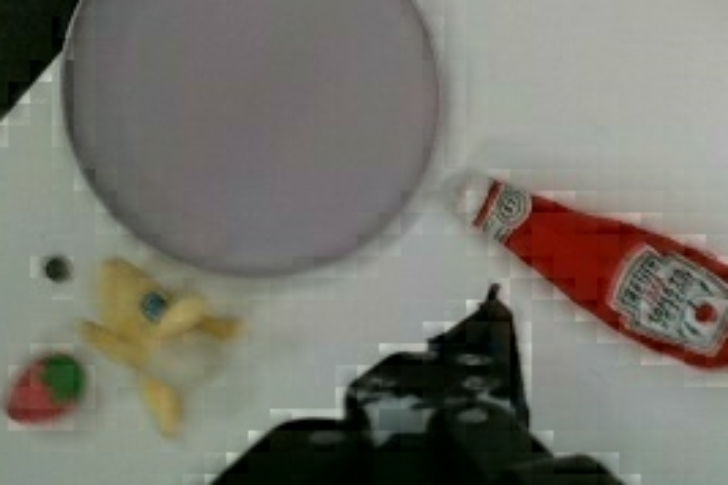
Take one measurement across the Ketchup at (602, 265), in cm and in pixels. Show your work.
Real size: about 5.8 cm
Edge pixels: (586, 306), (620, 223)
Apparent size = sqrt((620 - 586)^2 + (306 - 223)^2) = 90 px
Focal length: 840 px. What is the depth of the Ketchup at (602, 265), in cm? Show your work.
Distance = focal length * real size / apparent size = 840 * 5.8 / 90 = 54.1 cm
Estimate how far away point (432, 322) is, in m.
0.56
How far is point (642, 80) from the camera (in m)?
0.57
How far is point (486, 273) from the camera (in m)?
0.57
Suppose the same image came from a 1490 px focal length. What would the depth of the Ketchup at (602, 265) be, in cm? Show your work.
Distance = focal length * real size / apparent size = 1490 * 5.8 / 90 = 96.0 cm
